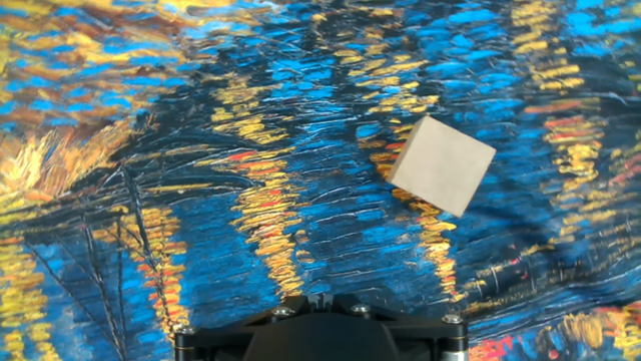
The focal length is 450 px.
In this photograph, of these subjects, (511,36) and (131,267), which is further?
(131,267)

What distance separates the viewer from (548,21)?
0.391 metres

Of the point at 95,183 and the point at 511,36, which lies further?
the point at 95,183

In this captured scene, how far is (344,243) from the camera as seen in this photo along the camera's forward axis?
0.411m

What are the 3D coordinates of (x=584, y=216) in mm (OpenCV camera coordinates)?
(226, 25, 395)

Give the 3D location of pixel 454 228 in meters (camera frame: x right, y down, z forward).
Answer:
(0.115, 0.037, 0.402)

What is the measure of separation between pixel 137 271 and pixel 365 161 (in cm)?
23.4

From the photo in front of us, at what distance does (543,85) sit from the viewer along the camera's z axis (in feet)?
1.292

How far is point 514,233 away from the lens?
39.9 centimetres

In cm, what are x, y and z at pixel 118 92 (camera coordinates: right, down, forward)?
(-19.0, -8.7, 41.8)

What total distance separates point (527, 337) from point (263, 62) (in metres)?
0.340

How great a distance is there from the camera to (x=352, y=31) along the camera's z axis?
40.3 cm

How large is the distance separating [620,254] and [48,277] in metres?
0.520

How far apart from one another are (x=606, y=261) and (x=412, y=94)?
8.76 inches

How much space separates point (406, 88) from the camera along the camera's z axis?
403 millimetres

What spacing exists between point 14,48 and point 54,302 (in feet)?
0.789

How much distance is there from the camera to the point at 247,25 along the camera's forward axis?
0.409 m

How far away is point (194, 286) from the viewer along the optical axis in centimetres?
42.1

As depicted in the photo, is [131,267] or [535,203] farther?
[131,267]

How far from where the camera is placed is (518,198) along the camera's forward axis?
0.396 m

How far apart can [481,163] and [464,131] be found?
65 mm
